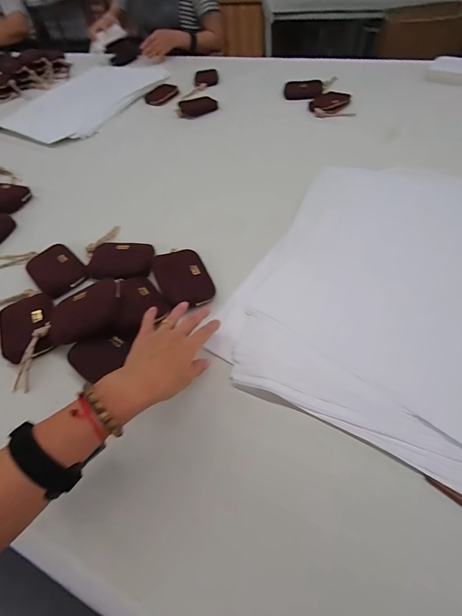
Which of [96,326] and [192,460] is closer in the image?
[192,460]

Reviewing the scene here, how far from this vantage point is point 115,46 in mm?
1224

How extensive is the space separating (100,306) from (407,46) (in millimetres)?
2111

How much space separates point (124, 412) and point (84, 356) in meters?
0.182

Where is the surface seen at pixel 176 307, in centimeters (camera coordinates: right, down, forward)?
(-7.5, 0.0, 42.9)

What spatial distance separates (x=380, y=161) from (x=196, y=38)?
1.015 m

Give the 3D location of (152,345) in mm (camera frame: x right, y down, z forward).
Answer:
(-90, 43, 356)

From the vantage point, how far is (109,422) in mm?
288

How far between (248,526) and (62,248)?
540 mm

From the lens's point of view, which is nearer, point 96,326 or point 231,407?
point 231,407

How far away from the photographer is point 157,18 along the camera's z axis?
4.188 feet

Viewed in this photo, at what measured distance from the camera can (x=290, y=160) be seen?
804 millimetres

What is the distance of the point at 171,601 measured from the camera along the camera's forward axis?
0.312 metres

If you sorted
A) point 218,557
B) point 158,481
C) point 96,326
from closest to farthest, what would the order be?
point 218,557 < point 158,481 < point 96,326

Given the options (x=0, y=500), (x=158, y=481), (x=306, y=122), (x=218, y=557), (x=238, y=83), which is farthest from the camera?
(x=238, y=83)

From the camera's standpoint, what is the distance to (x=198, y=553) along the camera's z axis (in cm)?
33.6

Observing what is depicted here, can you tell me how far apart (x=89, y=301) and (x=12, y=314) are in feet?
0.471

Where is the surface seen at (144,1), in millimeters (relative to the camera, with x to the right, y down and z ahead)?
(-347, -1224, 1250)

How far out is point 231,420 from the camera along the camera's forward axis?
0.400 metres

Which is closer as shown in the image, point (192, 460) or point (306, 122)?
point (192, 460)

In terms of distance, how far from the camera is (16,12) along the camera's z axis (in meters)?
1.492

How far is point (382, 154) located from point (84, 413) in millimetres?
796

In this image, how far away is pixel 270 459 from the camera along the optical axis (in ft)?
1.225
